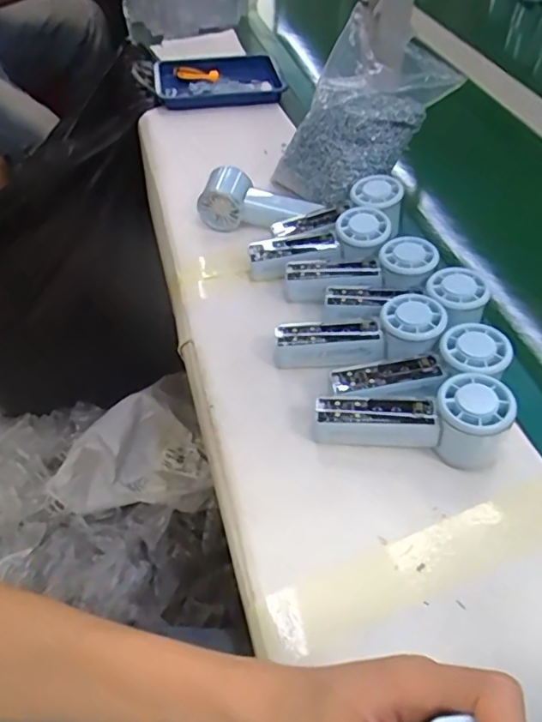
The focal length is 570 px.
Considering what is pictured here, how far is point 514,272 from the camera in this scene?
4.029 ft

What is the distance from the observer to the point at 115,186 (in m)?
0.91

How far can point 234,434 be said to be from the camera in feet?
1.60

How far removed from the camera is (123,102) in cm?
92.7

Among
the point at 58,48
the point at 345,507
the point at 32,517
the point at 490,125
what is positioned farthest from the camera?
the point at 58,48

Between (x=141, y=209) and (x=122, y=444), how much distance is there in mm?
521

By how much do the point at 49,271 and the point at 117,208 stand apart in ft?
0.72

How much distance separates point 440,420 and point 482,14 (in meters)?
1.22

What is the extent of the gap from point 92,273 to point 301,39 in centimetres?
206.0

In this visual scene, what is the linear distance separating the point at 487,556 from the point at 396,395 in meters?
0.14

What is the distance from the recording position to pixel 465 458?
0.46 m

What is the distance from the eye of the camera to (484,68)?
991 millimetres

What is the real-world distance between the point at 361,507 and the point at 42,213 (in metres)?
0.82

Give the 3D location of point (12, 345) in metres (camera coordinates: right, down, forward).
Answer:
(-0.532, -0.033, 1.166)

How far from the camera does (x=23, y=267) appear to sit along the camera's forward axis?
1.05 meters

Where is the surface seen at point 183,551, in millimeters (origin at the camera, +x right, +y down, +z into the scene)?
(-175, 384, 1138)

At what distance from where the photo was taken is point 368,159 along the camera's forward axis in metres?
0.63

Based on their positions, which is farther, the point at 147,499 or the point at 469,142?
the point at 147,499

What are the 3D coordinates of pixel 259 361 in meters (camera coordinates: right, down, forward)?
(-0.011, 0.000, 0.540)

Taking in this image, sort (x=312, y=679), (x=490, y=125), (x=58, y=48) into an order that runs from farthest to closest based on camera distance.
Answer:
(x=58, y=48) → (x=490, y=125) → (x=312, y=679)

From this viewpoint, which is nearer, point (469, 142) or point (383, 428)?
point (383, 428)

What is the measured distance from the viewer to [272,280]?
23.61 inches

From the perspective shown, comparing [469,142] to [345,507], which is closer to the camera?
[345,507]
